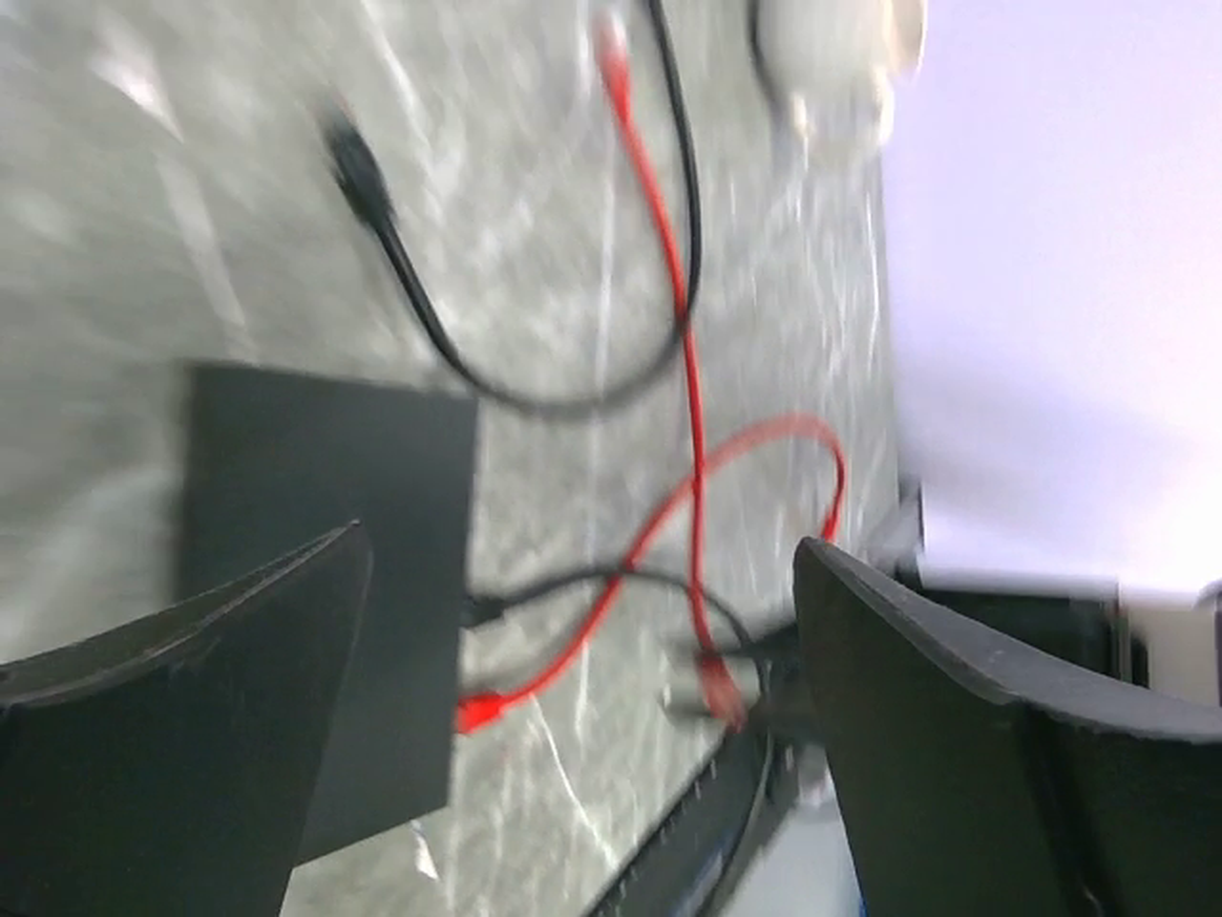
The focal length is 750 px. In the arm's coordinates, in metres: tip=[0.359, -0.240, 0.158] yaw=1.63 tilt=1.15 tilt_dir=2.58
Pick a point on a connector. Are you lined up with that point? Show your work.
Connector: pixel (354, 163)
Going straight down, the gripper lands at: (275, 507)
Offset right in the image: about 0.039 m
Offset up in the image: about 0.117 m
Image right, in the arm's axes = (cos(yaw), sin(yaw)) = (cos(1.63), sin(1.63)) = (-0.059, 0.998)
Image up, in the arm's axes = (-sin(yaw), cos(yaw)) = (-0.998, -0.059)
Move = offset right * image right + offset up * image up = 0.039 * (-0.059, 0.998) + 0.117 * (-0.998, -0.059) = (-0.119, 0.032) m
Goal = tip + move = (0.359, -0.240) + (-0.119, 0.032) = (0.240, -0.208) m
Distance to move = sqrt((-0.119)^2 + 0.032^2) = 0.123 m
Lined up (within 0.02 m)? 0.123 >= 0.02, so no
